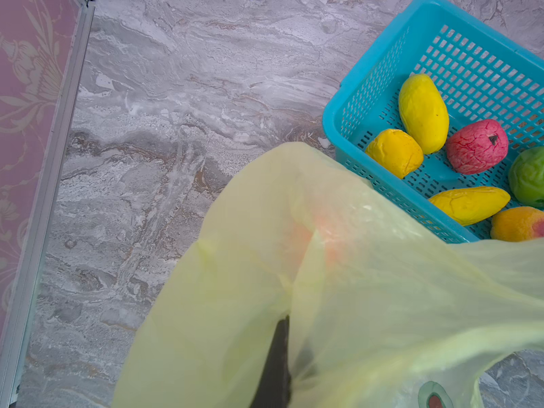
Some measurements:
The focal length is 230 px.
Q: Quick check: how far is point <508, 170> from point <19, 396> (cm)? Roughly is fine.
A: 70cm
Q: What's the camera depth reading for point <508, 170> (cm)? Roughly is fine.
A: 33cm
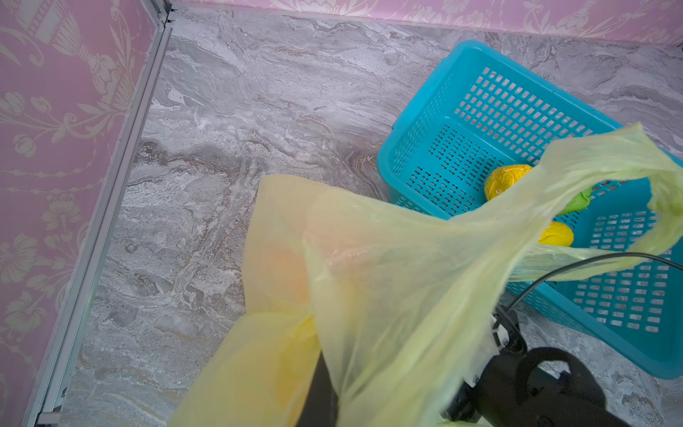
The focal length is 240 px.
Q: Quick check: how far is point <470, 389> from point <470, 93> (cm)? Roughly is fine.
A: 38cm
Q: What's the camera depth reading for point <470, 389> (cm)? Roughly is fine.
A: 20cm
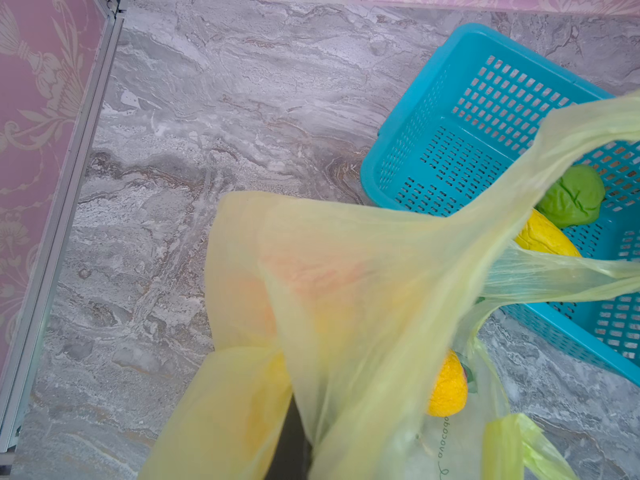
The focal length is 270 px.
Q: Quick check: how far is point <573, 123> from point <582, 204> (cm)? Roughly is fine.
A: 29cm
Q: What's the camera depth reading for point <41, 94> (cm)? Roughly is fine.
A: 36cm
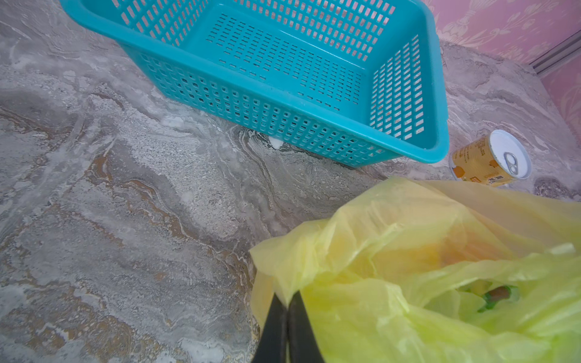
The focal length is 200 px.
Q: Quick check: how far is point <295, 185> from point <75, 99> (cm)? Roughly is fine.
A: 27cm
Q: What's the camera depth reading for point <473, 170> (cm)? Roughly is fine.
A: 31cm
